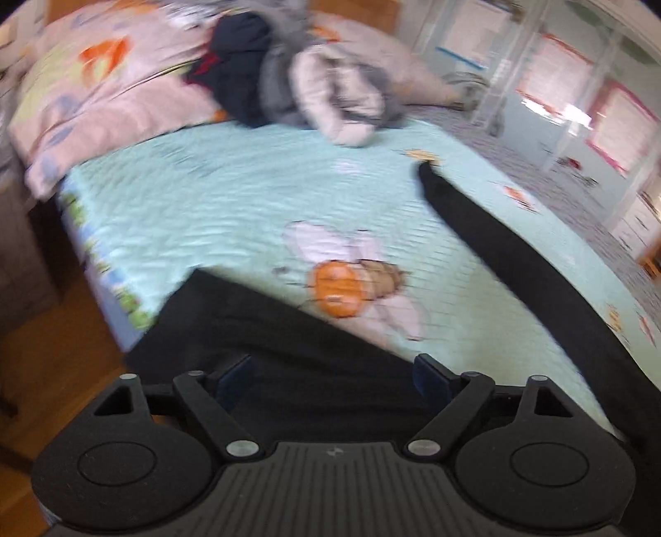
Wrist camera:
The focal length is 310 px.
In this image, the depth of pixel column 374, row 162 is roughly 51.8 cm.
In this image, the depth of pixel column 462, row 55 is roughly 180.0 cm.
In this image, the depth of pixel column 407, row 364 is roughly 24.8 cm.
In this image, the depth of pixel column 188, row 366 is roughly 19.1 cm.
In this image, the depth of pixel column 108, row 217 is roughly 26.1 cm.
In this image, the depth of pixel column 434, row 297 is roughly 32.4 cm.
